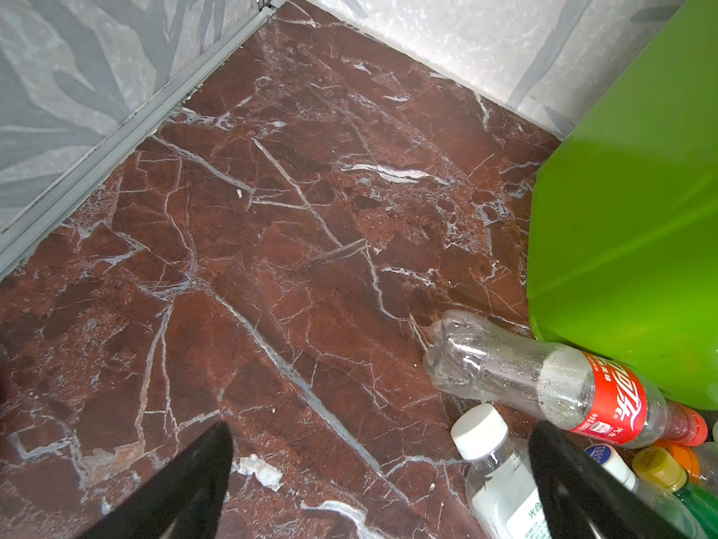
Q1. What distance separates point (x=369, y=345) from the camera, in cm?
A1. 26.0 centimetres.

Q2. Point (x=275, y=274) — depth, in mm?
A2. 270 millimetres.

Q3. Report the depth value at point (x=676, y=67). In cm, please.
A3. 20.5 centimetres.

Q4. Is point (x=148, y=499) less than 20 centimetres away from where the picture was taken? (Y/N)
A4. Y.

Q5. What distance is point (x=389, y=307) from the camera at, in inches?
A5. 10.8 inches.

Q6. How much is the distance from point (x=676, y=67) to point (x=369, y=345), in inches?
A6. 12.1 inches.

